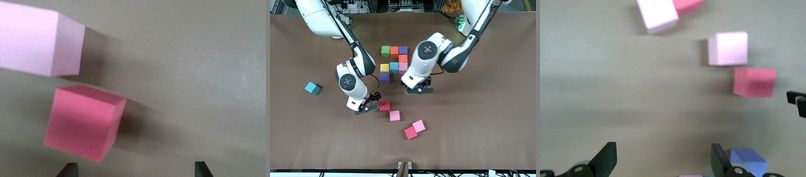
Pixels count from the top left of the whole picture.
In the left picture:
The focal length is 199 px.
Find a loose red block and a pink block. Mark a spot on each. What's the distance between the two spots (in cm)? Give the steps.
Loose red block: at (84, 122), depth ≈ 18.9 cm
Pink block: at (37, 38), depth ≈ 17.4 cm
Offset across the image ≈ 8.6 cm
Depth offset = 18.9 − 17.4 = 1.5 cm
Distance = √(offset across the image² + depth offset²) = √(8.6² + 1.5²) = 8.7 cm
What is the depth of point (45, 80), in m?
0.248
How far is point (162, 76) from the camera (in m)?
0.239
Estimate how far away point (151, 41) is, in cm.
23.5
